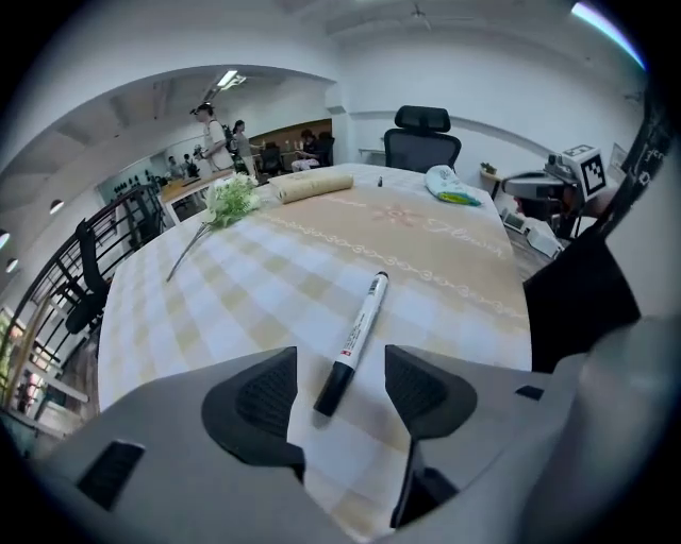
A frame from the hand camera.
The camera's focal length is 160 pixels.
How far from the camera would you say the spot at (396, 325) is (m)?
I'd estimate 0.154 metres.
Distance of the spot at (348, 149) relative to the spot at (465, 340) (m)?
approx 4.007 metres
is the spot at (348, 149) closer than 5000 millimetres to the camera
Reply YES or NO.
YES
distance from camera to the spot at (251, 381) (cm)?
Close to 5.3 centimetres.
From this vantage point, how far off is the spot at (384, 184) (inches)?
The spot at (384, 184) sits about 20.5 inches away.
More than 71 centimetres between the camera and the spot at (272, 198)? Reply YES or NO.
NO
